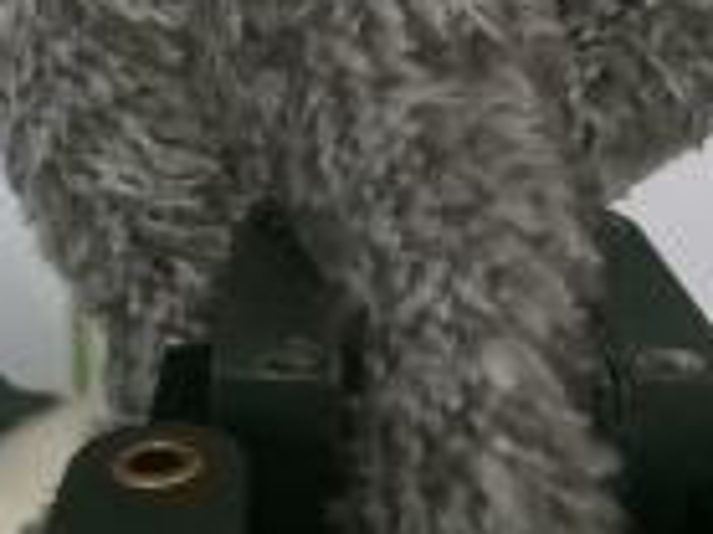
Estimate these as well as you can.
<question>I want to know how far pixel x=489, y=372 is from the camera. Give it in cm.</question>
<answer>7.7</answer>
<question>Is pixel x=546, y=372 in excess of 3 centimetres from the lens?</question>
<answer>Yep</answer>
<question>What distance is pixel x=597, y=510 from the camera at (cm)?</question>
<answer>7.5</answer>
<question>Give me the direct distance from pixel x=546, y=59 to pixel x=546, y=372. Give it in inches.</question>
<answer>1.1</answer>
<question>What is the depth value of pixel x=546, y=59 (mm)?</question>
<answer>93</answer>
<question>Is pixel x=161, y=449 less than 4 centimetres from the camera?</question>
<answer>Nope</answer>
